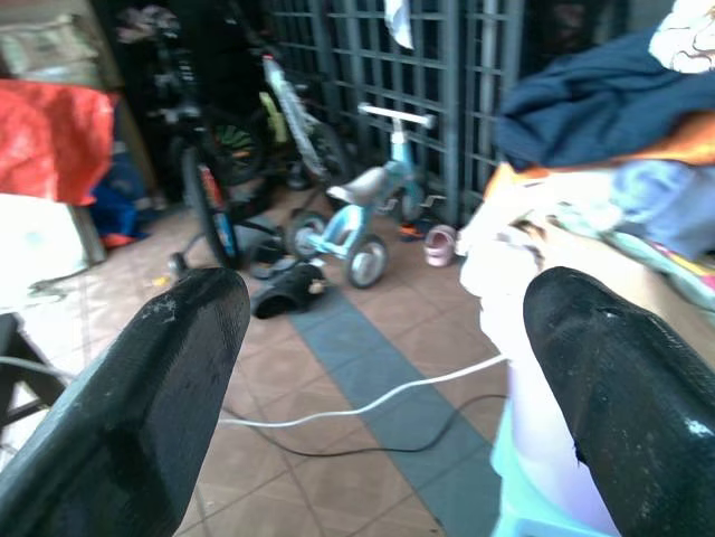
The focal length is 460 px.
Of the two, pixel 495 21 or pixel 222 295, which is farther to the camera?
pixel 495 21

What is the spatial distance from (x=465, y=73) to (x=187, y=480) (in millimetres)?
1426

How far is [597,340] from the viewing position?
0.075 m

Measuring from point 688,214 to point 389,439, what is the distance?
79.5 cm

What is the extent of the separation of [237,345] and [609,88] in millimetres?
373

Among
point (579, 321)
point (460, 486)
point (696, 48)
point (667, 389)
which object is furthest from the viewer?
point (460, 486)

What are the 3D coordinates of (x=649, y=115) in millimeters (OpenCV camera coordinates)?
(208, -110, 331)

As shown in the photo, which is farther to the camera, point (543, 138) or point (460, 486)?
point (460, 486)

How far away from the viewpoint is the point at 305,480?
93.7cm

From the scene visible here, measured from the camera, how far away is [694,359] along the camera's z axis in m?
0.064

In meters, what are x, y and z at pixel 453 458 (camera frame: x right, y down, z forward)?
(0.183, 0.395, 0.934)

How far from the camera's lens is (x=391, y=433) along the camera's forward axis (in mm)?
991

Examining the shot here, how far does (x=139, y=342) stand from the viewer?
65 mm

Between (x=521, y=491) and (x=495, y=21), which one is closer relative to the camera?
(x=521, y=491)

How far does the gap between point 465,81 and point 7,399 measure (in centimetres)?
130.6

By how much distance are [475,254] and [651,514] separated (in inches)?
15.03

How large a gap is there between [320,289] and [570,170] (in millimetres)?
1021

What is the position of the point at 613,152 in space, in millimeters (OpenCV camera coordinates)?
(190, -86, 345)

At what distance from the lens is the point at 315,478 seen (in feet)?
3.079

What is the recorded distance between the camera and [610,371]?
0.072 m

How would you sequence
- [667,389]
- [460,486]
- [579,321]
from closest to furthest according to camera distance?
1. [667,389]
2. [579,321]
3. [460,486]

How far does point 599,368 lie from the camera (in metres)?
0.075

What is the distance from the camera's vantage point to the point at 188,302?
2.94 inches
